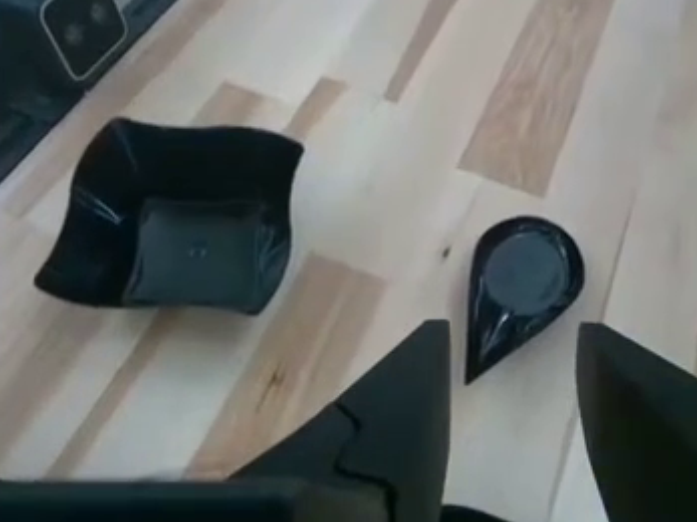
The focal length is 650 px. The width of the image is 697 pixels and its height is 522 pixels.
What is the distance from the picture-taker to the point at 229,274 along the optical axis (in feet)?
0.960

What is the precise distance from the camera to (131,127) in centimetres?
29.3

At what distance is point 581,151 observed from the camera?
32.9 cm

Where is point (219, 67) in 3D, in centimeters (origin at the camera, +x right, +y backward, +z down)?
(-6.7, -35.8, -10.3)

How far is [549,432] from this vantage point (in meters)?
0.256

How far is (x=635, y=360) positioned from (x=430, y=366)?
28mm

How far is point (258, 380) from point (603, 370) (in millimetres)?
201

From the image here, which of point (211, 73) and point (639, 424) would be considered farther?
point (211, 73)

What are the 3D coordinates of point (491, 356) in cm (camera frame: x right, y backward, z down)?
(5.6, -25.4, 3.8)

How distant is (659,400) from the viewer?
72mm

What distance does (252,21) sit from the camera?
377mm

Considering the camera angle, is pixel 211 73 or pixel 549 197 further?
pixel 211 73

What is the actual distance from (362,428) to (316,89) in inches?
11.87

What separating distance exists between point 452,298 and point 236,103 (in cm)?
15.3

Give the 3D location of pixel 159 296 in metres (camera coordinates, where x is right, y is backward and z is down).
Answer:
(-0.077, -0.289, 0.014)

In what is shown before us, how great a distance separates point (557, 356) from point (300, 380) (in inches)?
4.26

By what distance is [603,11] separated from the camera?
38.7 cm

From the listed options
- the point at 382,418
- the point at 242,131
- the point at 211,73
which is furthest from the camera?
the point at 211,73

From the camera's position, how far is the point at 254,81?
35.4 centimetres

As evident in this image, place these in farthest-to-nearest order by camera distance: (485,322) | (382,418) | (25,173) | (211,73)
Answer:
(211,73)
(25,173)
(485,322)
(382,418)

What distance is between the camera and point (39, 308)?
0.949ft

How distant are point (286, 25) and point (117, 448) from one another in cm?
23.9

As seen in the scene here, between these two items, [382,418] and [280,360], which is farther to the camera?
[280,360]
